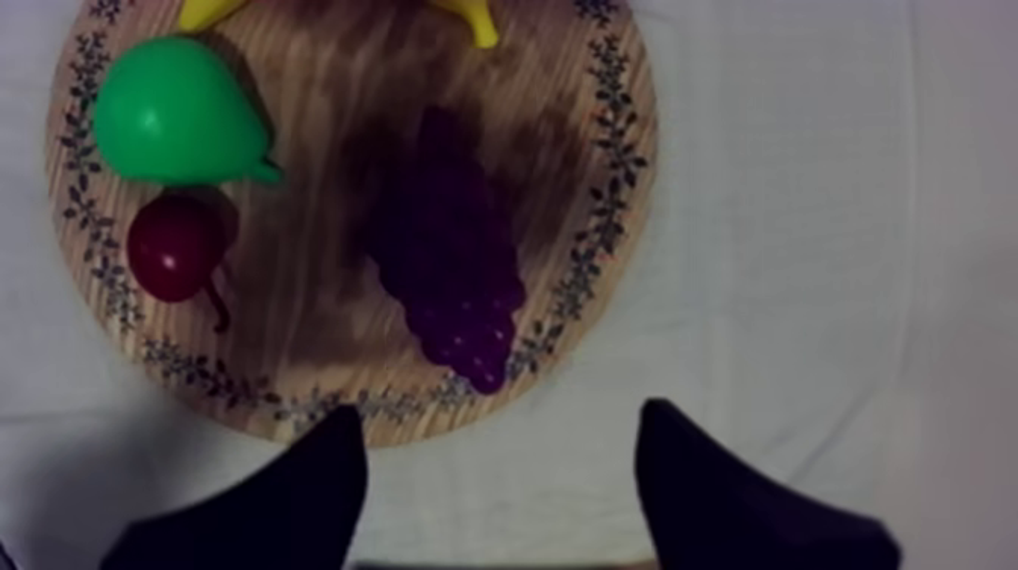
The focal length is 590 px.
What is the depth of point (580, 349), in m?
0.314
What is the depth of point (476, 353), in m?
0.258
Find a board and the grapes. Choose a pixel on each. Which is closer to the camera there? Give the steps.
Board: at (609, 184), depth ≈ 28.6 cm
Grapes: at (446, 270), depth ≈ 23.5 cm
Compare the depths: 23.5 < 28.6
Answer: grapes
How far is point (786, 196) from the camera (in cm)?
32.4
